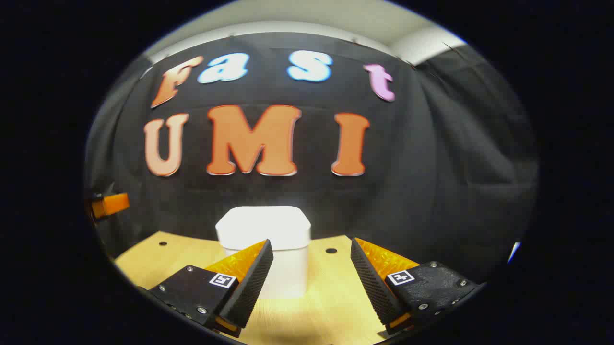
Given the spot at pixel x=267, y=145 and the spot at pixel x=356, y=216, return the one closer to the camera. Answer: The spot at pixel x=267, y=145.
Given the spot at pixel x=330, y=209 and the spot at pixel x=321, y=88, return the one closer to the camera. Answer: The spot at pixel x=321, y=88.
Find the distance between the spot at pixel x=438, y=162 and the camera. Answer: About 20.7 inches.
I'd like the distance from the camera to the spot at pixel x=315, y=175. Answer: About 23.8 inches.
Based on this photo, what's the distance between the spot at pixel x=356, y=216 and the spot at pixel x=315, y=175? Answer: About 12.1 inches.
I'd like the distance from the camera to the spot at pixel x=252, y=72. Answer: About 18.1 inches.
What's the distance between the spot at pixel x=330, y=209 and the spot at pixel x=267, y=145? Answer: About 15.6 inches.
